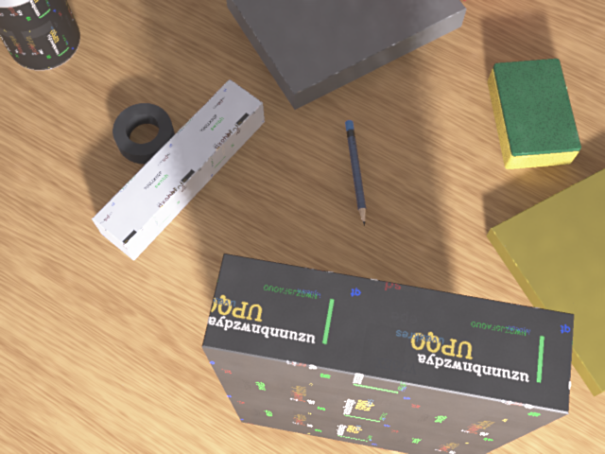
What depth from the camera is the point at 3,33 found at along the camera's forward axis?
0.743 meters

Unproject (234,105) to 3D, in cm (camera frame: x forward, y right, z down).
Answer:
(73.9, -6.4, -11.4)

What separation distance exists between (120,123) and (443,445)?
420 millimetres

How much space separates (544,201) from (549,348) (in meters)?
0.337

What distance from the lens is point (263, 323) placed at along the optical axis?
1.353 feet

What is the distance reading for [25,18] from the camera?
71.8 centimetres

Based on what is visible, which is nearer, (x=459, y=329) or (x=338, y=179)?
(x=459, y=329)

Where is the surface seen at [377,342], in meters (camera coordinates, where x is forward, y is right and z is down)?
(0.408, 0.039, 0.060)

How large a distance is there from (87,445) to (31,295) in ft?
0.478

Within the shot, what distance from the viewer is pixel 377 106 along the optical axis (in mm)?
782

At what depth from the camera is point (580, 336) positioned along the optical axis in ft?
2.207

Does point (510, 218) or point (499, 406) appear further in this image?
point (510, 218)

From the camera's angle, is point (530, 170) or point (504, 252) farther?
point (530, 170)

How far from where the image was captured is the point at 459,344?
40.8 cm

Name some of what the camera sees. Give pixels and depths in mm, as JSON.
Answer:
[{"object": "box", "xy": [384, 359], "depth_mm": 405}]

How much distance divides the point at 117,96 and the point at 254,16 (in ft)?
0.522

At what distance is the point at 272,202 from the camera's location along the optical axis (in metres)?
0.743

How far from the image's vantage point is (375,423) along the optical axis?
53.7 cm
